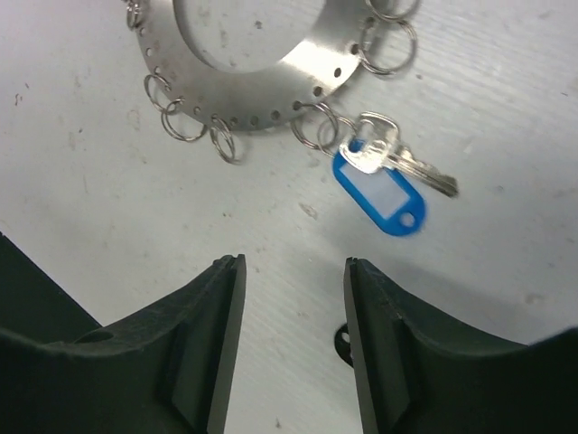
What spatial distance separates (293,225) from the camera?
0.20 m

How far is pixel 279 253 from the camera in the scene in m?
0.20

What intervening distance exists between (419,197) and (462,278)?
0.128ft

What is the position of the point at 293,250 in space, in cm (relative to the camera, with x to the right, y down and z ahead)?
(0.2, 1.7, 19.8)

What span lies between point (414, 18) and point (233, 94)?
0.286ft

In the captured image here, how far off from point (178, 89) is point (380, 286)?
0.15m

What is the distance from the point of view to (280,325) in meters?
0.21

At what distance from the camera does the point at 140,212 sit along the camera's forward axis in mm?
243

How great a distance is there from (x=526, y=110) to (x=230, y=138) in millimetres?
129

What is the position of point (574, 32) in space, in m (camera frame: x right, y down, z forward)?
(0.101, -0.065, 0.133)

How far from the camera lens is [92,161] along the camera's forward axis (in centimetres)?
25.5

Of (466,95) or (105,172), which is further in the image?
(105,172)

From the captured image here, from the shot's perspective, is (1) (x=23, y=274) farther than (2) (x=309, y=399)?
Yes

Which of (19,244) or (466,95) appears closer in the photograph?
(466,95)

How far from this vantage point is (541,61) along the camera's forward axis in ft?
0.46

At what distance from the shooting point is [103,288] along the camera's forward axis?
271mm

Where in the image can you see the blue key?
[382, 199]

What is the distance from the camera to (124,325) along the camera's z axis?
86mm
